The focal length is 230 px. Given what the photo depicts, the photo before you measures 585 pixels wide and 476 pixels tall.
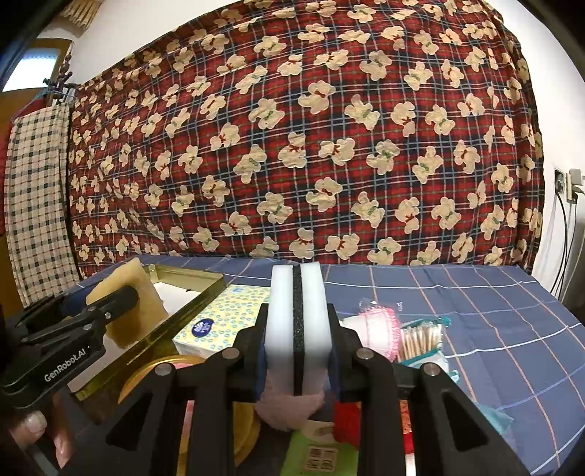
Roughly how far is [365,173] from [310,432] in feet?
1.427

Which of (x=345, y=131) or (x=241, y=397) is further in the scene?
(x=345, y=131)

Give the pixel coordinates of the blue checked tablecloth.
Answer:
[493,311]

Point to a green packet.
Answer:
[321,450]

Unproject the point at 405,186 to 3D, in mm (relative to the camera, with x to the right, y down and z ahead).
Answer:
(234, -138, 421)

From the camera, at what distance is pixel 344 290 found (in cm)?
37.6

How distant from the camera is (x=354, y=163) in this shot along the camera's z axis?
41.8 centimetres

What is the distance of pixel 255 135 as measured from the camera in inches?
16.51

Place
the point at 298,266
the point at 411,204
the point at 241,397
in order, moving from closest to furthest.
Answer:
the point at 241,397, the point at 298,266, the point at 411,204

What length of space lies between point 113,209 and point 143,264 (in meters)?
0.315

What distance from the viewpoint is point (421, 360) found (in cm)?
16.1

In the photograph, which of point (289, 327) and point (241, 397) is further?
point (289, 327)

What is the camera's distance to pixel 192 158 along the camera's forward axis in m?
0.456

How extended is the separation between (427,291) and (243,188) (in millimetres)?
424

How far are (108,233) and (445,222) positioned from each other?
3.552ft

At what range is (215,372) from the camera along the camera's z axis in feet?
0.217

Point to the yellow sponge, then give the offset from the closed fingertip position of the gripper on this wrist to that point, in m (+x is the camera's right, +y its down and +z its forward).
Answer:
[144, 290], offset (-0.129, -0.004, 0.029)

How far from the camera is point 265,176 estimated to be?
1.484 feet

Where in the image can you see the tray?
[189, 304]

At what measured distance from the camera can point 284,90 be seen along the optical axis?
0.376 m

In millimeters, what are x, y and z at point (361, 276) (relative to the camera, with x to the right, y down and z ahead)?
(131, 49, 427)
